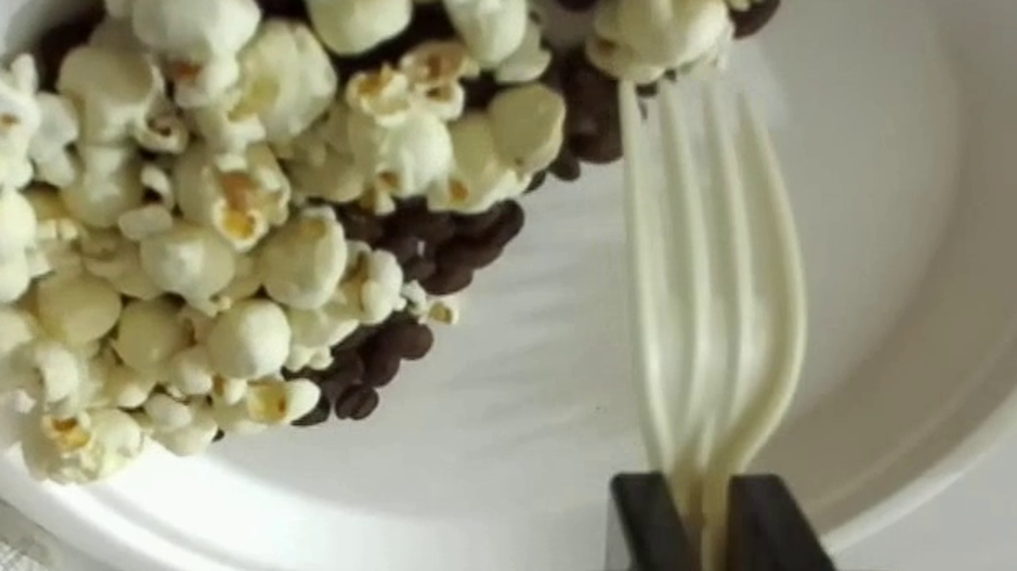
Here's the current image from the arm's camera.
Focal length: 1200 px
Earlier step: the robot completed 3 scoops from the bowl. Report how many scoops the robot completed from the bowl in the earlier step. The robot completed 3 scoops from the bowl.
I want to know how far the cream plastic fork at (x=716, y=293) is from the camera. approximately 170 mm
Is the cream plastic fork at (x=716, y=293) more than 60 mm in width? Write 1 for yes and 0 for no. 0
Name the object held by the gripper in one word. fork
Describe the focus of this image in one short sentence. The image is somewhat soft and lacks fine detail.
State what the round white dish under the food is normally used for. serving food
